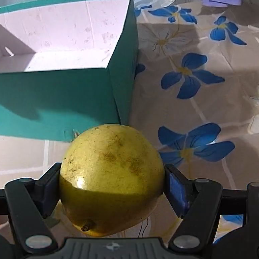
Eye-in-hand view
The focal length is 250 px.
Grasp planning: width of the yellow-green pear at pixel [111, 179] in cm? Digits only.
5.2
i need the depth for the yellow-green pear at pixel [111, 179]
Answer in cm. Digits only.
10.5
What's the z-distance of the floral tablecloth at pixel [210, 90] from the camera in cm? Digits only.
33.2
